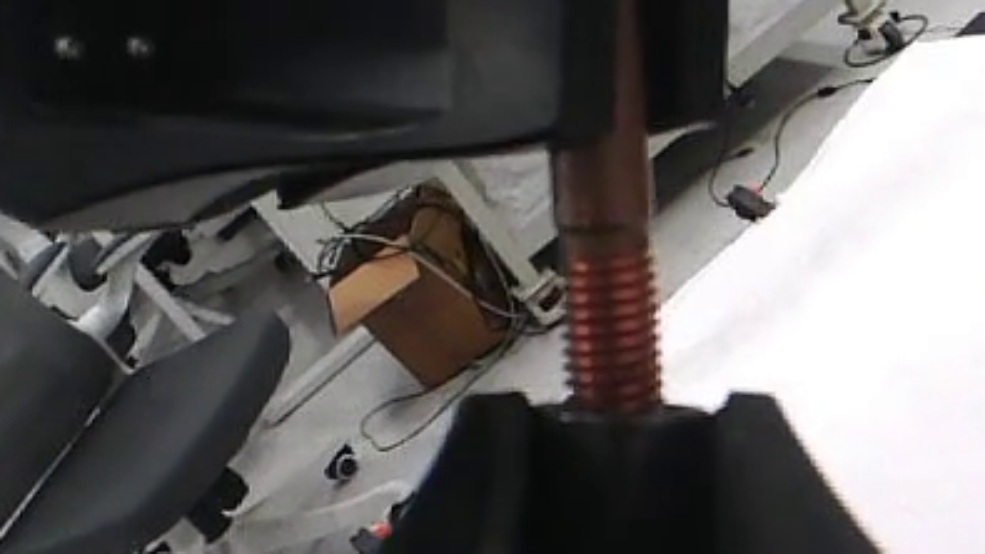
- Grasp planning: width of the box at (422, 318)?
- 0.25 m
